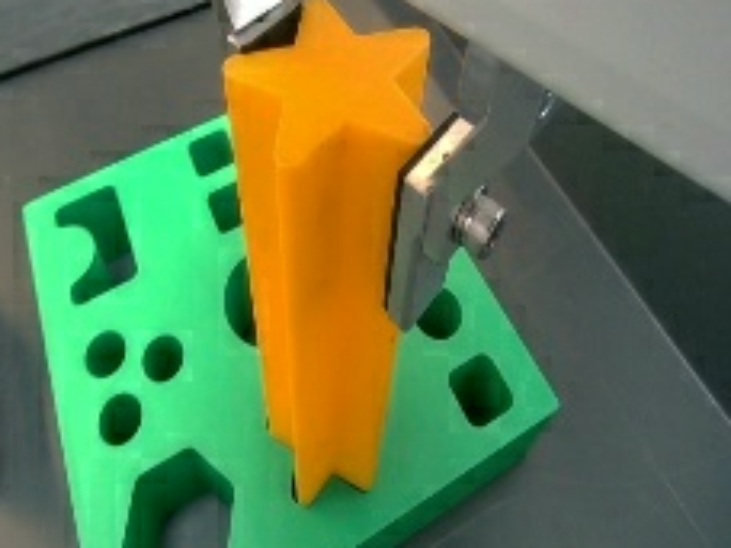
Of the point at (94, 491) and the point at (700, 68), the point at (94, 491) is lower.
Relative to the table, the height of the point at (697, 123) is 9 inches.
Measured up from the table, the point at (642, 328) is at 0 inches.
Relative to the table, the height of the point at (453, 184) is 8 inches.
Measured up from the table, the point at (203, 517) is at 0 inches.
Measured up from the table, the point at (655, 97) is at 9 inches.
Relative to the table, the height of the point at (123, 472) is 2 inches.
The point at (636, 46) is 9 inches above the table.
